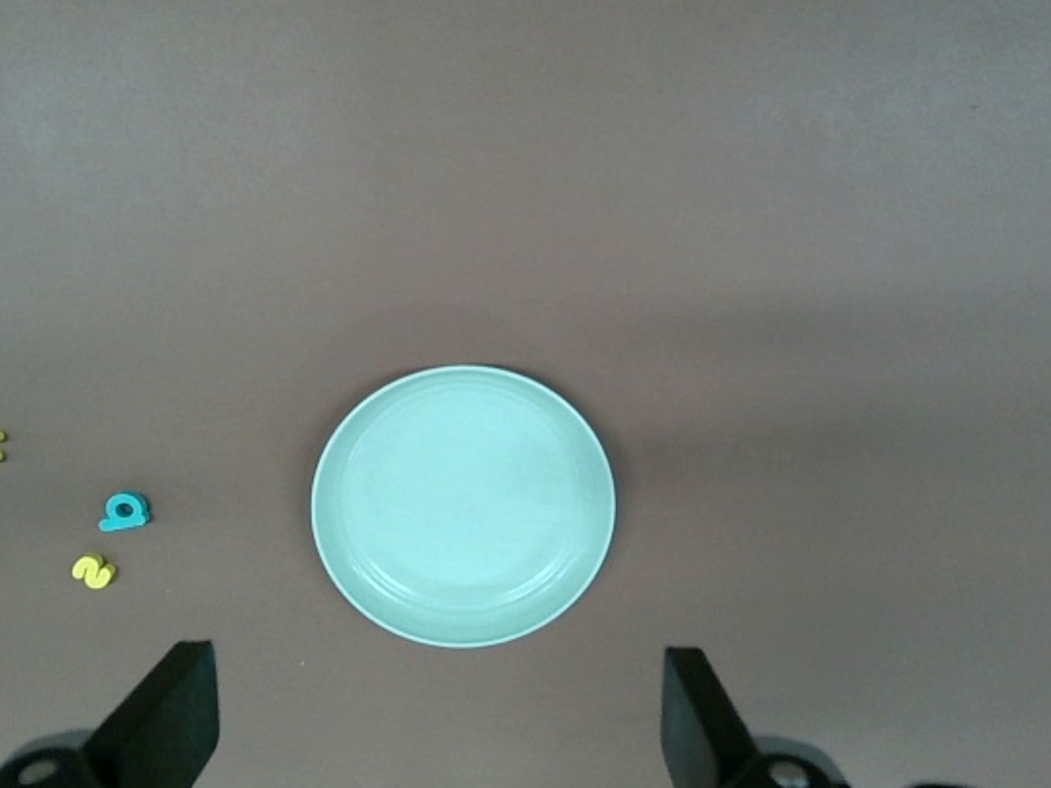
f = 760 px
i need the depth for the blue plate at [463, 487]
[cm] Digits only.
51.3

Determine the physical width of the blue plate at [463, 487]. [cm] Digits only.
19.7

